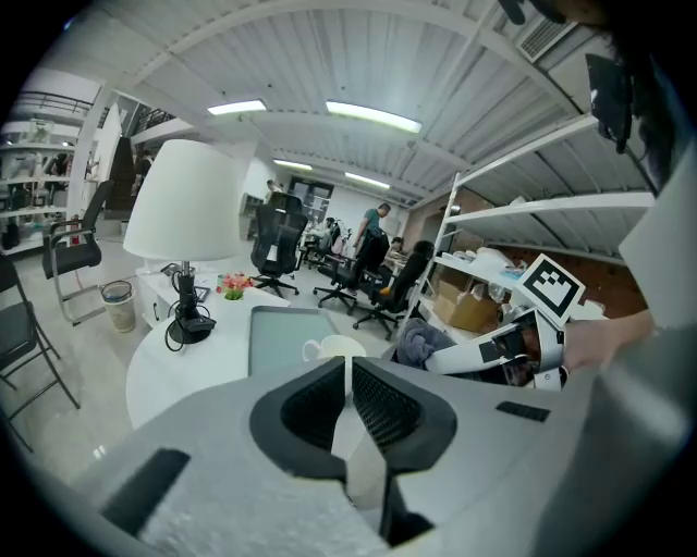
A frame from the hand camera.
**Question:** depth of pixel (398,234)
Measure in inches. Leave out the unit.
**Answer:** 192.6

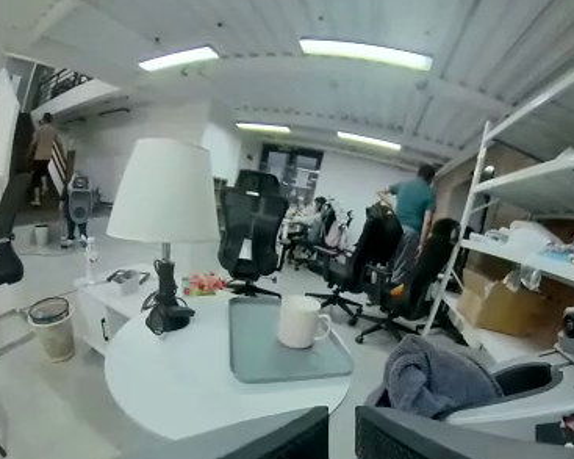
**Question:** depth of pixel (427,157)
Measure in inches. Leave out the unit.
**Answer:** 176.1

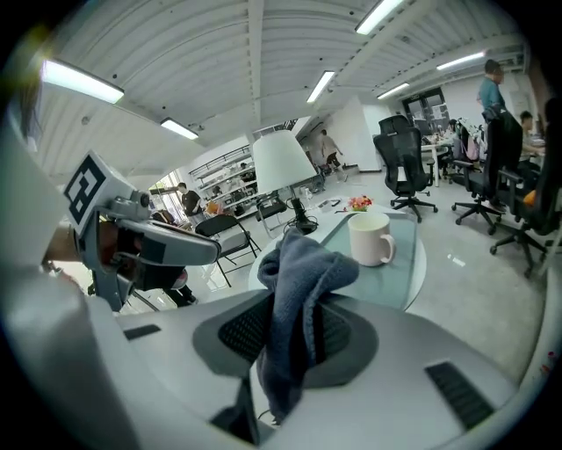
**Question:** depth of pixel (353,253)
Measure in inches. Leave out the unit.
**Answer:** 10.7

